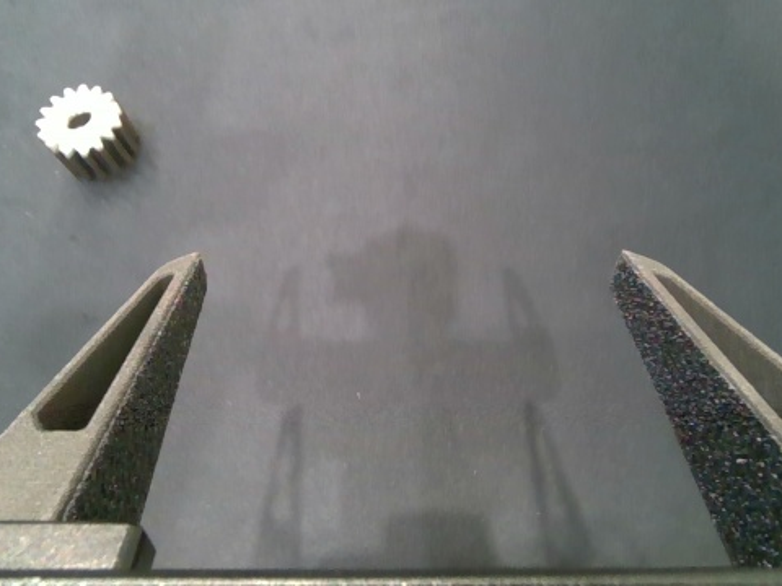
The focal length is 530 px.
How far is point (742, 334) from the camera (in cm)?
9.4
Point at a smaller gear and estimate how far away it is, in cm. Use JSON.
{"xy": [87, 132], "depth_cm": 26.1}
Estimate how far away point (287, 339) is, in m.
0.24
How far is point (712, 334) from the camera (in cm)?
9.8
